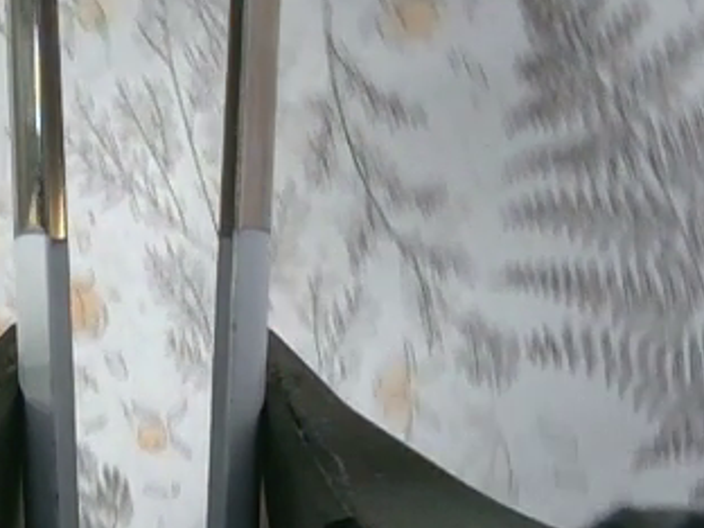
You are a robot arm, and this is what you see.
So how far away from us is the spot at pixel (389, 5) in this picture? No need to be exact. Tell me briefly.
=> Estimated at 27 centimetres.
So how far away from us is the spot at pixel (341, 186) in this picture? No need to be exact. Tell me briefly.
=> Estimated at 29 centimetres.
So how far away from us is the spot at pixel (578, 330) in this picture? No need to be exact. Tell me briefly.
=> Estimated at 29 centimetres.
